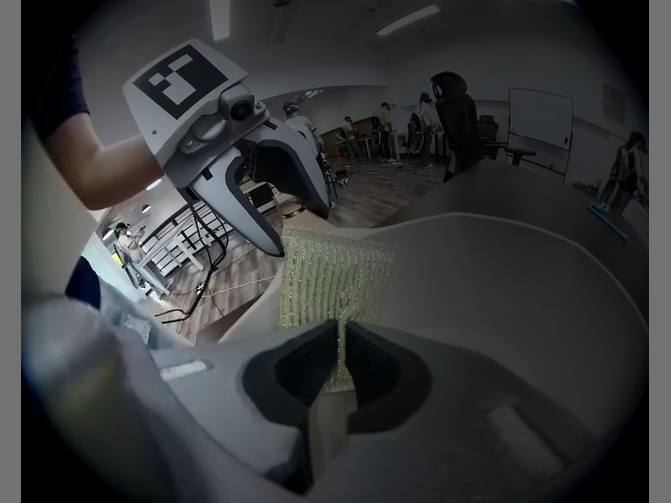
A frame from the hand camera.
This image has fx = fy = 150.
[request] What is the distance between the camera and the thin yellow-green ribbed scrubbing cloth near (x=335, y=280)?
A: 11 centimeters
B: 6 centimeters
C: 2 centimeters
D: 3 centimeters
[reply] A
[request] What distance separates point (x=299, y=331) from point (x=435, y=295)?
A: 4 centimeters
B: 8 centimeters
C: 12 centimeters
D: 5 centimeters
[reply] C
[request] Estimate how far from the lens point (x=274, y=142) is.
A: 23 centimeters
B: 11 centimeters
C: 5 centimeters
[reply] B
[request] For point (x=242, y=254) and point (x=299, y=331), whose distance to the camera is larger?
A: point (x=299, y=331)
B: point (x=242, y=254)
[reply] B
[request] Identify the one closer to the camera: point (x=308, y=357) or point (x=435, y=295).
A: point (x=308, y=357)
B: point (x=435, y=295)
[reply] A
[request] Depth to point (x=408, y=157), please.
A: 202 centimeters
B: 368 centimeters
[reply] B
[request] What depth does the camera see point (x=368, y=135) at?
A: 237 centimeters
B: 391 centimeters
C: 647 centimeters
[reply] B
